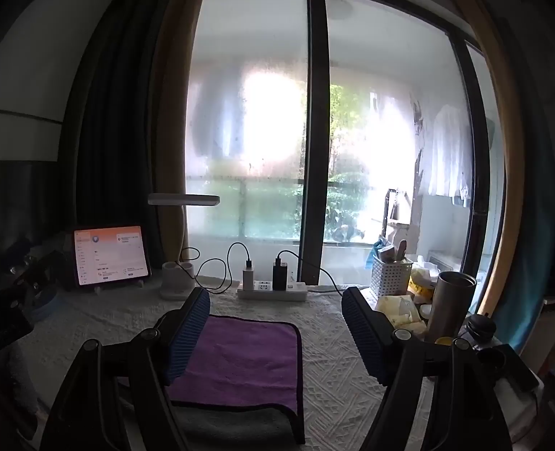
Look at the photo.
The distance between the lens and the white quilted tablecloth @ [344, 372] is 30.5 centimeters.
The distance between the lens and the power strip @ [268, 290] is 57.9 centimeters.
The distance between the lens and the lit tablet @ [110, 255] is 51.1 centimeters.
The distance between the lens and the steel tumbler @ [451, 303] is 29.3 centimeters.
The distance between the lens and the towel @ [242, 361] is 32.5 centimeters.
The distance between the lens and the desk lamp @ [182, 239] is 57.1 centimeters.
